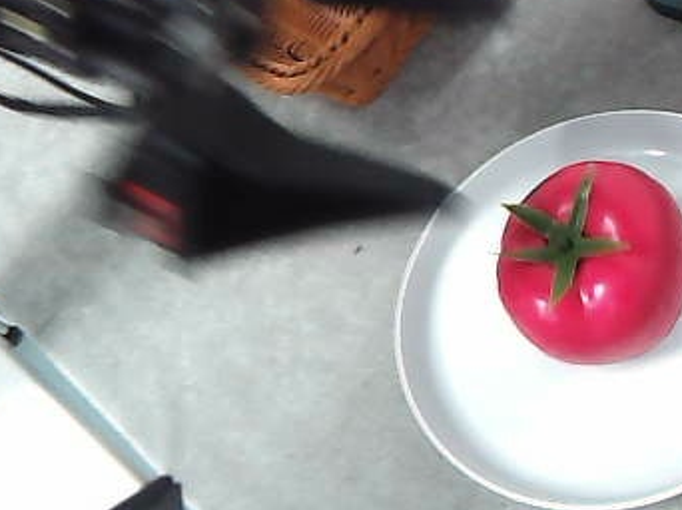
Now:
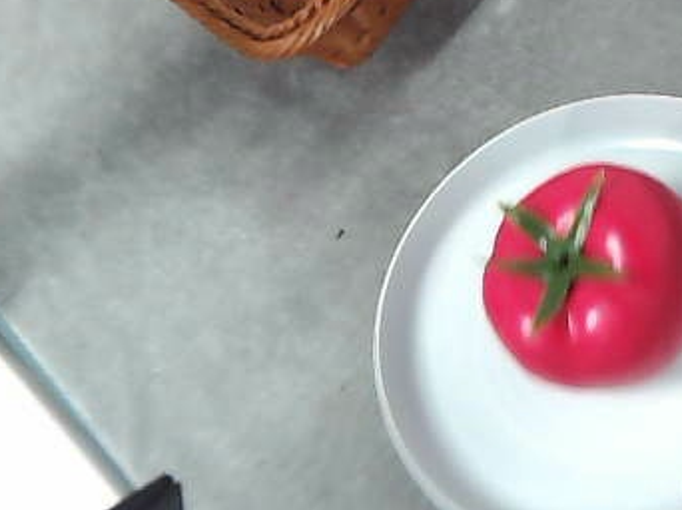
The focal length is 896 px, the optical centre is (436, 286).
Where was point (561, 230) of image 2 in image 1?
[562, 218]
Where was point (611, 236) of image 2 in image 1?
[607, 219]
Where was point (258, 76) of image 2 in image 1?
[277, 114]
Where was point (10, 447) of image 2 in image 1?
[48, 461]
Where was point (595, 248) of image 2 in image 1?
[594, 230]
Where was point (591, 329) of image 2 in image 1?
[600, 300]
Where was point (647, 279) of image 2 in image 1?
[645, 253]
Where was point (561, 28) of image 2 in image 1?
[552, 62]
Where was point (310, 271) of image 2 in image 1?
[331, 284]
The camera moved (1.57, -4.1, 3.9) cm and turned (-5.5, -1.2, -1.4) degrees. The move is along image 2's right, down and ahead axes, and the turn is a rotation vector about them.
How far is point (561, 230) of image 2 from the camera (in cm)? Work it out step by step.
Match in image 1: (562, 218)
Lens distortion: small
Corrected for the turn = (562, 218) rotated by (5.5, 1.2, 1.4) degrees = (586, 134)
Disparity in y = 134 − 230 = -96 px
Pixels from centre = 134 − 286 = -152 px
Depth = (focal length × move down − pixels from centre × move ahead) ÷ disparity = (896 × (-4.1) − (-152) × 3.9) ÷ (-96) = (-3673.6 − (-592.8)) ÷ (-96) = -3080.8 ÷ (-96) = 32.1 cm
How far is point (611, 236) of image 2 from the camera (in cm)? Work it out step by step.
Match in image 1: (607, 219)
Lens distortion: small
Corrected for the turn = (607, 219) rotated by (5.5, 1.2, 1.4) degrees = (631, 136)
Disparity in y = 136 − 236 = -100 px
Pixels from centre = 136 − 286 = -150 px
Depth = (focal length × move down − pixels from centre × move ahead) ÷ disparity = (896 × (-4.1) − (-150) × 3.9) ÷ (-100) = (-3673.6 − (-585)) ÷ (-100) = -3088.6 ÷ (-100) = 30.9 cm
